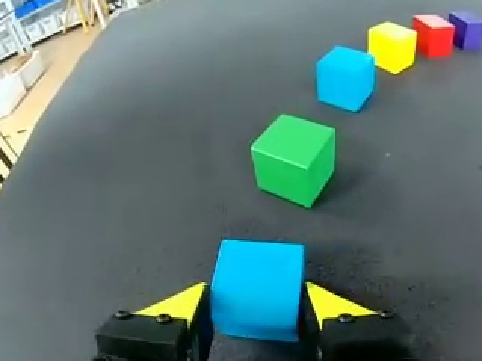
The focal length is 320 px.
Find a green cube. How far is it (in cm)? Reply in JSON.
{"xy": [295, 160], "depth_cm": 13.8}
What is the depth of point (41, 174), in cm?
20.3
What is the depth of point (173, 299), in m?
0.088
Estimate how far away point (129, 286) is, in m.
0.136
